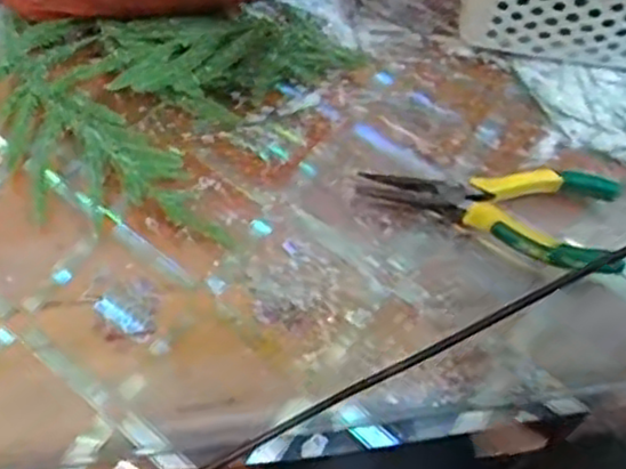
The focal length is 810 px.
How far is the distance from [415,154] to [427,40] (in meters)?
0.104

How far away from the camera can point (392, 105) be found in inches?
22.78

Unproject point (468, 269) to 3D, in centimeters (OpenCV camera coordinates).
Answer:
(9.3, 2.1, 51.4)

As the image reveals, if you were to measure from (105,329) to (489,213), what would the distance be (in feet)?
0.801

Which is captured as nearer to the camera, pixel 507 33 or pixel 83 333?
pixel 83 333

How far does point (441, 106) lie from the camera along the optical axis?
1.913 ft

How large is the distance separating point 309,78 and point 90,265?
20.3cm

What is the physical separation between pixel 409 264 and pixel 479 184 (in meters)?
0.070

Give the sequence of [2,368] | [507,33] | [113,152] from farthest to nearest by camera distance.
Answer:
[507,33]
[113,152]
[2,368]

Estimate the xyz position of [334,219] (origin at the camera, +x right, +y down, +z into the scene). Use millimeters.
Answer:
(12, -10, 523)

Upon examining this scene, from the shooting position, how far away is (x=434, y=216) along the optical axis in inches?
20.69

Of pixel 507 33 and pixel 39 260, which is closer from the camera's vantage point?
pixel 39 260

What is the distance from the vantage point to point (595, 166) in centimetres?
55.7

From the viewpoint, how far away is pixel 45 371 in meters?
0.462

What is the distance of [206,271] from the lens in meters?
0.500

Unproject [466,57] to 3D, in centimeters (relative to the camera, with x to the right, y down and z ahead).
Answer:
(11.0, -12.9, 60.0)

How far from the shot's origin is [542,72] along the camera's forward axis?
0.594m

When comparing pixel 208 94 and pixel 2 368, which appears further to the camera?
pixel 208 94

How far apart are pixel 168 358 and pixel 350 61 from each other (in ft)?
0.831

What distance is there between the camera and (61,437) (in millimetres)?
449

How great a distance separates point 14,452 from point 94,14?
0.977ft

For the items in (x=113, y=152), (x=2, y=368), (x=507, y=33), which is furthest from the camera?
(x=507, y=33)

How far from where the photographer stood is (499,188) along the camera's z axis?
20.80 inches
